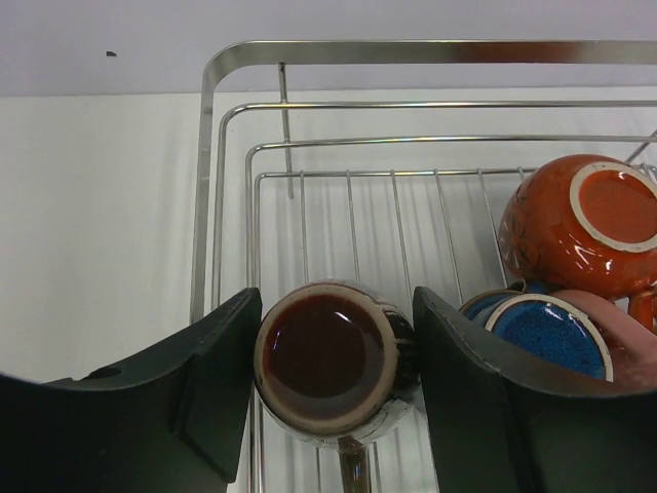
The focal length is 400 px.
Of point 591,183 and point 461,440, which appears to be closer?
point 461,440

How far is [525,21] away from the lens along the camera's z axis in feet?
0.88

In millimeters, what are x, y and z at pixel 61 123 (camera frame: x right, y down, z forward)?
(-197, -89, 287)

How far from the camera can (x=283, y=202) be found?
274mm

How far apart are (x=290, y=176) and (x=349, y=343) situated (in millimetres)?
177

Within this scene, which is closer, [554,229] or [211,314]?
[211,314]

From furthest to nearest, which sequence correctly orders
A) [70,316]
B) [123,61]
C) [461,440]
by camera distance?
[123,61], [70,316], [461,440]

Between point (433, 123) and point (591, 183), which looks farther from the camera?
point (433, 123)

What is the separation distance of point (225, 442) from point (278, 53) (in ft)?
0.53

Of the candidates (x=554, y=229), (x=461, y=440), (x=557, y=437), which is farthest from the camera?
(x=554, y=229)

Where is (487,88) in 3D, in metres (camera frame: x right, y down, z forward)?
(0.123, -0.127, 0.321)

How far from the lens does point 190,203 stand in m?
0.27

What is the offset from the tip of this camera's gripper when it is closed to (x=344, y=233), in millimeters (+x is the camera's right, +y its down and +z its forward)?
(6, -28, 120)

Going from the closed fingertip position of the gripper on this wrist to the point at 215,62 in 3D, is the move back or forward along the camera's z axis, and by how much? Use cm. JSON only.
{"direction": "forward", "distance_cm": 2.5}

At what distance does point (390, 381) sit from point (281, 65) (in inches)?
6.04

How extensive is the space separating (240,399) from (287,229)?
165 mm

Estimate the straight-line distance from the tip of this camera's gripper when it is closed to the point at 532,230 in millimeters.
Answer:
120

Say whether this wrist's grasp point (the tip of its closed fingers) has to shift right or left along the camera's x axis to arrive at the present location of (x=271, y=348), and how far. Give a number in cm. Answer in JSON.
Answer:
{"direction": "left", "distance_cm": 1.8}

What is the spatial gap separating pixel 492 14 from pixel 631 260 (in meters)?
0.18

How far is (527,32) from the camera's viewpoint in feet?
0.91

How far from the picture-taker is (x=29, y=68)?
27.0 centimetres

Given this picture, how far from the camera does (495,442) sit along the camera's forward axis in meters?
0.07

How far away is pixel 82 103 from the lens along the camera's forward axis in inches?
11.57

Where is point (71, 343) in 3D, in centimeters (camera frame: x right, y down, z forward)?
(-15.5, 5.7, 23.5)

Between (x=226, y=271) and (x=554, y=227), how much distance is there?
7.42 inches

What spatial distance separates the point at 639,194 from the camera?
7.81 inches

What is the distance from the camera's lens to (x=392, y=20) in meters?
0.26
